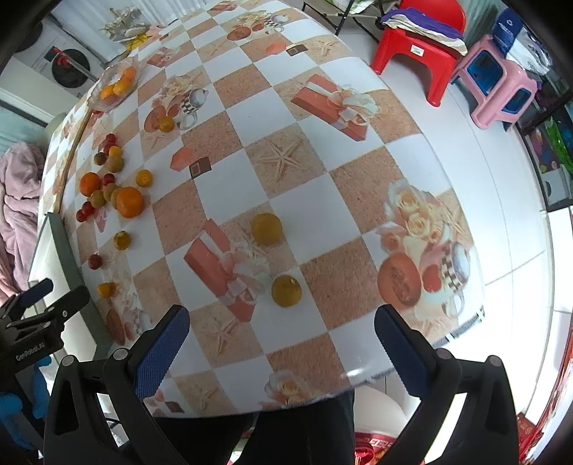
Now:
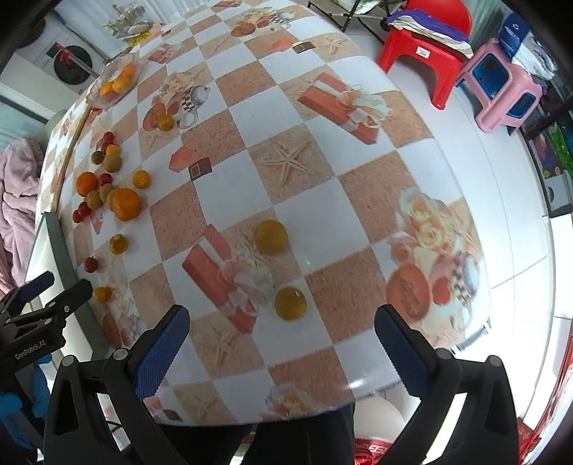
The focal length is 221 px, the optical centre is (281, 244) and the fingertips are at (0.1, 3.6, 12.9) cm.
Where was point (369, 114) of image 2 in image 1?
[358, 113]
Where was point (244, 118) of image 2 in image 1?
[240, 119]
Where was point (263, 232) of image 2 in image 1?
[260, 225]
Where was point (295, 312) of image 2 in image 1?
[291, 300]
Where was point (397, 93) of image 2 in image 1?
[387, 92]
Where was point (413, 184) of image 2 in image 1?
[401, 177]
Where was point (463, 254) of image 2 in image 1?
[452, 243]
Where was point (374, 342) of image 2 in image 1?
[368, 331]
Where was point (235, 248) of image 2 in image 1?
[233, 240]
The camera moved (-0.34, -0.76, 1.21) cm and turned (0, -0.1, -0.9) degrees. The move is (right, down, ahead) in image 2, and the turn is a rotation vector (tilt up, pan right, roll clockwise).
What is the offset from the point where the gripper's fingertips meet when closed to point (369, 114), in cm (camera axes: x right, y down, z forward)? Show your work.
Match in image 1: (358, 113)
Lens distortion: too large to triangulate
Depth by eye ≈ 17.5 cm
Right of the camera ≈ 8.5 cm
Down from the camera ≈ -12.5 cm
From the fingertips = (right, down, depth) - fingertips = (8.5, -12.5, 17.5) - (0.1, 3.6, 12.9) = (8.4, -16.1, 4.6) cm
Between the fingers? no
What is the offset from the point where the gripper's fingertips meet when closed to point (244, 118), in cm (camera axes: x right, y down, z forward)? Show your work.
Match in image 1: (240, 119)
Lens distortion: too large to triangulate
Depth by eye ≈ 20.4 cm
Right of the camera ≈ -3.9 cm
Down from the camera ≈ -13.2 cm
From the fingertips = (right, down, depth) - fingertips = (-3.9, -13.2, 20.4) - (0.1, 3.6, 12.9) = (-4.0, -16.8, 7.5) cm
Between the fingers? no
